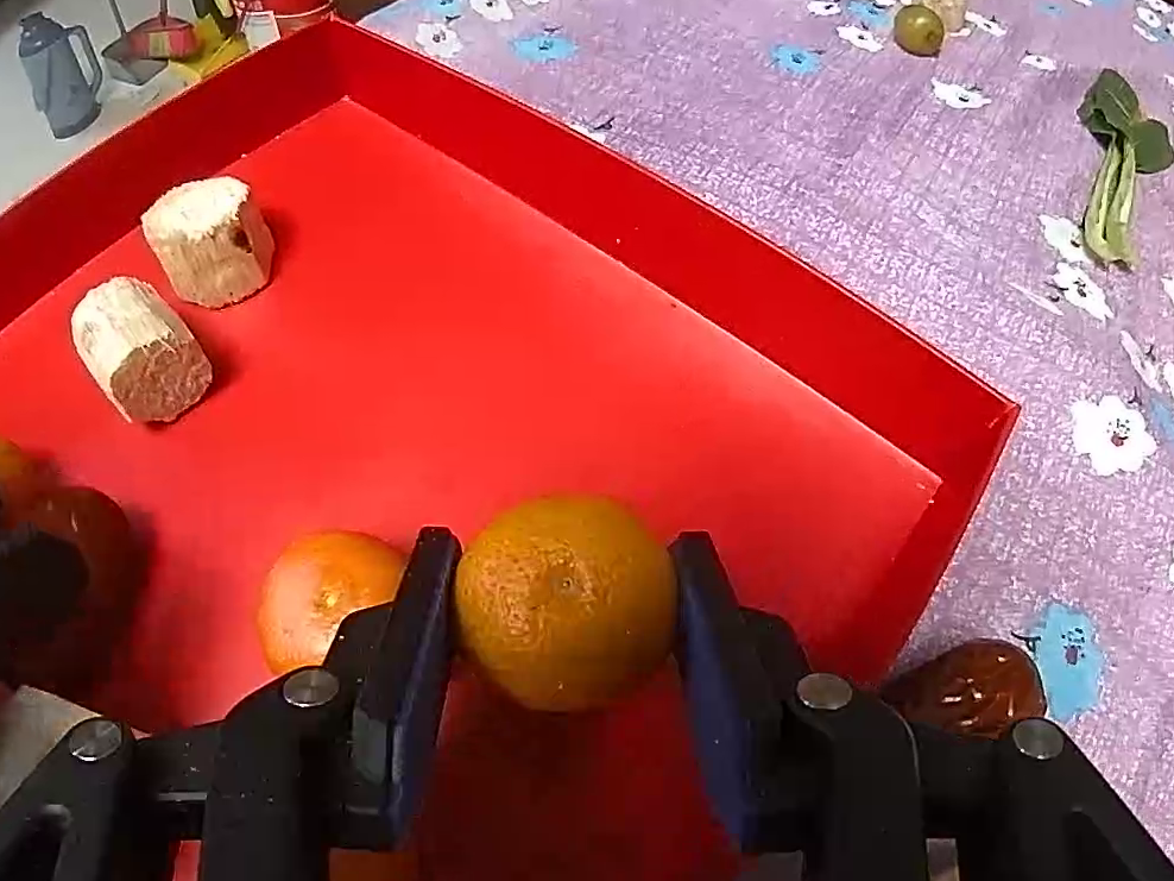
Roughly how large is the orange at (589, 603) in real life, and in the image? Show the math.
Real span ≈ 3.3 cm
Edges: (455, 603), (675, 603)
Apparent span = 675 - 455 = 220 px
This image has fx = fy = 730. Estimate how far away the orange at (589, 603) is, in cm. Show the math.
Distance = focal length · real span / apparent span = 730 · 3.3 / 220 = 10.9 cm
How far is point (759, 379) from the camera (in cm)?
17.3
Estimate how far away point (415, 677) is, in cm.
8.3
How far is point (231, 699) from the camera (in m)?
0.127
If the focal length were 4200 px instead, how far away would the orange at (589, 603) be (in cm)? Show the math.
Distance = focal length · real span / apparent span = 4200 · 3.3 / 220 = 63.0 cm
